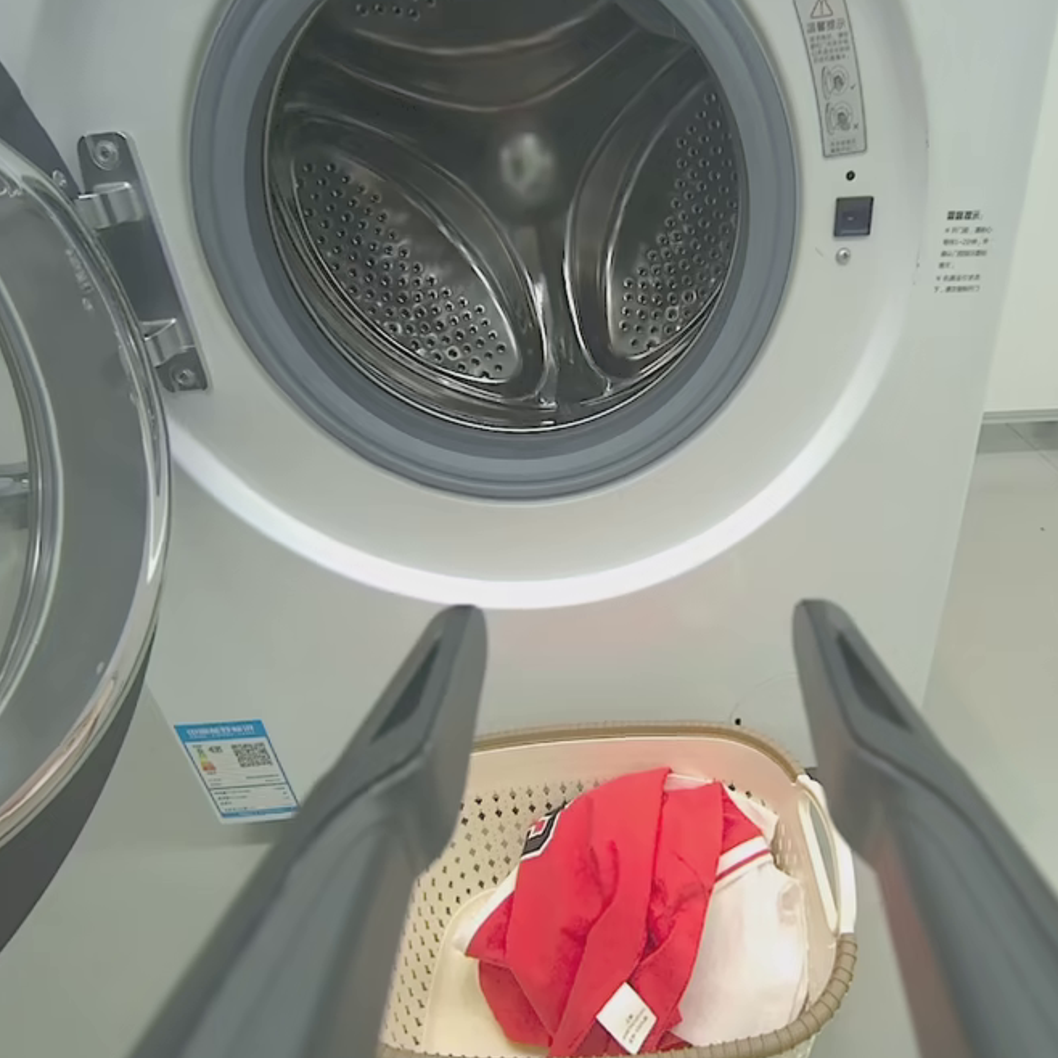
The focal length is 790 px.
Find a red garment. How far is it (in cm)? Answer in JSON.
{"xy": [594, 931], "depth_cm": 42.8}
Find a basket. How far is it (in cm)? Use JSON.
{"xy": [529, 766], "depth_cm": 51.7}
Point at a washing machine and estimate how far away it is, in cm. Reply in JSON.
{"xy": [436, 243], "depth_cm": 71.0}
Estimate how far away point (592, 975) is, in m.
0.419
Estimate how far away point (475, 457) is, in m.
0.480
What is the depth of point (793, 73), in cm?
38.4
